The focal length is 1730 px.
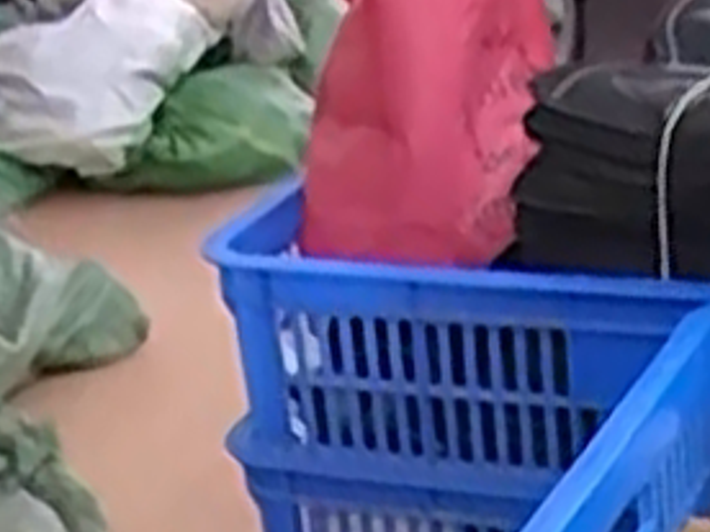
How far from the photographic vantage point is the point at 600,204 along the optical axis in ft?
3.31

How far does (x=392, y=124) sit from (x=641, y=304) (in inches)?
8.61

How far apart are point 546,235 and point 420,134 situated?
10.8 cm

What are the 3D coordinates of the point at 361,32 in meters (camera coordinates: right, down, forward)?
(0.004, -0.151, 1.116)

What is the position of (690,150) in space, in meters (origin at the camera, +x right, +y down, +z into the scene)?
(0.190, -0.066, 0.971)

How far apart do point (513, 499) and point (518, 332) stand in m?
0.11

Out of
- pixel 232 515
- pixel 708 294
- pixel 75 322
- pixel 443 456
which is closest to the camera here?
pixel 708 294

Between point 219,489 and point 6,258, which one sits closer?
point 6,258

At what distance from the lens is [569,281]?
100.2cm

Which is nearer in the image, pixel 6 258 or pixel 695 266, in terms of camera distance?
pixel 695 266

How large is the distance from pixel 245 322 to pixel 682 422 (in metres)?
0.30

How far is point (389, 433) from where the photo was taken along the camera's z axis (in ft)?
3.61

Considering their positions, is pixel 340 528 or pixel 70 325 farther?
pixel 70 325

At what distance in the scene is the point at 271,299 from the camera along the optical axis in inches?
42.36

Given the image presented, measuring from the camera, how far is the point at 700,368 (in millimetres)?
924

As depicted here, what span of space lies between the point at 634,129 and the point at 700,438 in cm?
18.3

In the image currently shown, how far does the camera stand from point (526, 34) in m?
1.25

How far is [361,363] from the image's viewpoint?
1085 mm

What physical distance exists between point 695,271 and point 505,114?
0.27m

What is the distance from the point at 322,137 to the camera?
1.17 meters

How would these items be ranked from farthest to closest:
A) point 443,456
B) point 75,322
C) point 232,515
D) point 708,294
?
point 232,515 → point 75,322 → point 443,456 → point 708,294

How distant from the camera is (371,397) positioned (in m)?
1.09

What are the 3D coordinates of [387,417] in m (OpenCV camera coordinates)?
(0.020, 0.096, 1.097)
